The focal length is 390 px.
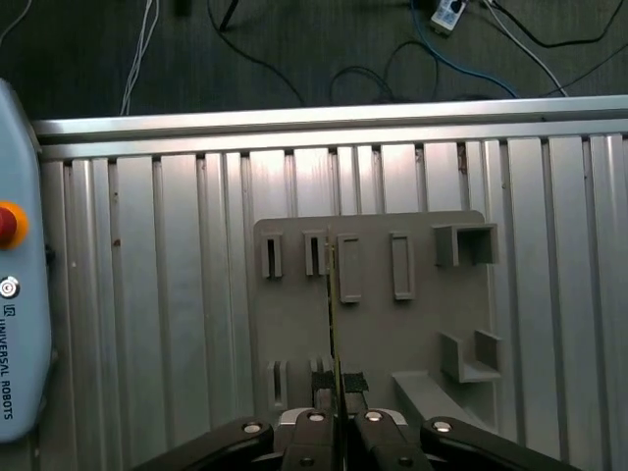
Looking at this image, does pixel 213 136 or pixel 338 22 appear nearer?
pixel 213 136

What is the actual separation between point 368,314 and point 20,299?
0.930 feet

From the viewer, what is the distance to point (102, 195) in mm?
347

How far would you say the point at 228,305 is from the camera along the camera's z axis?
347mm

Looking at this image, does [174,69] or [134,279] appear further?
[174,69]

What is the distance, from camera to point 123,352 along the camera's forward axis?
1.124 feet

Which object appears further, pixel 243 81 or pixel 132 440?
pixel 243 81

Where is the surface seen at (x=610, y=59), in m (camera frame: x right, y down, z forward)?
(0.975, -0.594, 1.256)

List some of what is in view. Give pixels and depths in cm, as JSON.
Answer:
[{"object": "ribbed aluminium table", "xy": [147, 295], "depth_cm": 34.5}, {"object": "floor", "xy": [78, 60], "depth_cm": 120.6}, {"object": "grey slotted holder plate", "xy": [373, 334], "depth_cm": 34.3}]

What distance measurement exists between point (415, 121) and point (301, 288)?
0.610ft

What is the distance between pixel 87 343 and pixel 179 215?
140 millimetres

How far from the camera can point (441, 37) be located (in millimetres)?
1227

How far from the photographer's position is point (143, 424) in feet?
1.121

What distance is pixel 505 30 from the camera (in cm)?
124.2

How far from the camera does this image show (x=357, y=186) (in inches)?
13.98

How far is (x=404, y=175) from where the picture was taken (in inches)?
13.97

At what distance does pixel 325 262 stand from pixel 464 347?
14.8cm

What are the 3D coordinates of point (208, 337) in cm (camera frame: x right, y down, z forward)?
(-9.2, 8.5, 34.6)
